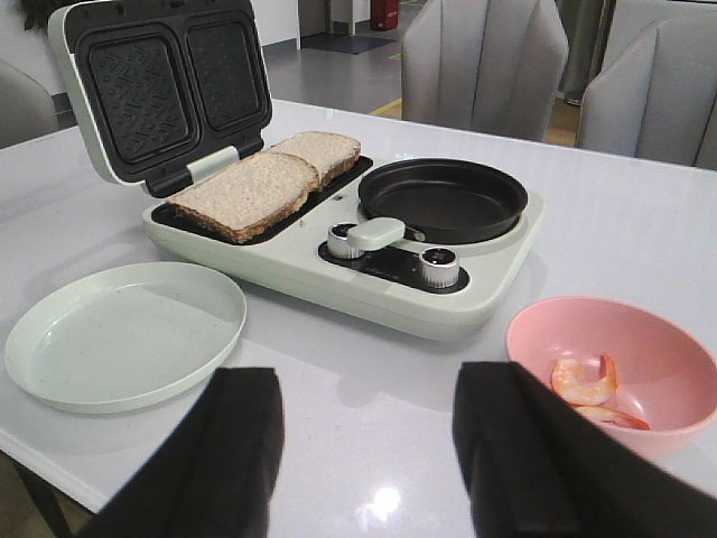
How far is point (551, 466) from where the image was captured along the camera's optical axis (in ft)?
0.266

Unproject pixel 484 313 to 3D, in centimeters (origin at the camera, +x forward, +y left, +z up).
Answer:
(41.7, -9.8, -4.3)

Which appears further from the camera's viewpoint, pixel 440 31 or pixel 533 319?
pixel 440 31

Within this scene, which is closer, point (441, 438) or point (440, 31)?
point (441, 438)

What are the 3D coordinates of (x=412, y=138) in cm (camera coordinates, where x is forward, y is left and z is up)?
(91.2, -9.5, 19.4)

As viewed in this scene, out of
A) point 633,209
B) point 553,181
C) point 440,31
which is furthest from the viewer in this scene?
point 440,31

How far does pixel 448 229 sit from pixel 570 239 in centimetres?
21.4

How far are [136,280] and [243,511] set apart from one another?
1.623 ft

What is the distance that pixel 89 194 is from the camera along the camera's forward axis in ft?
2.365

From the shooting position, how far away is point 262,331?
18.79 inches

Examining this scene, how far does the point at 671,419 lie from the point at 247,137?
0.533 metres

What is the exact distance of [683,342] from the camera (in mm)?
382

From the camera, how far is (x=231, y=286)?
500mm

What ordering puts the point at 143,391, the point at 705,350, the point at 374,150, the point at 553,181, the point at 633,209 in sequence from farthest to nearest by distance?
the point at 374,150, the point at 553,181, the point at 633,209, the point at 143,391, the point at 705,350

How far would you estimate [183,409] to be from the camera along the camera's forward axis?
401 mm

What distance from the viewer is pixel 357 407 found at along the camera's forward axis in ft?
1.322

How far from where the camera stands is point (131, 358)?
442 millimetres

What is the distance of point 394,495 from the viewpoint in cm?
34.2

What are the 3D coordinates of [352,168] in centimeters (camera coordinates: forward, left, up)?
(64.4, 0.4, 10.2)

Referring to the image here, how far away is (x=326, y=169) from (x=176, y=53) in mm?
195

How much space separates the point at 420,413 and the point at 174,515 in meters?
0.345

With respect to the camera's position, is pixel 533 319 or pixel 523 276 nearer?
pixel 533 319

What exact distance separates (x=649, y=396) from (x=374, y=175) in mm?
325
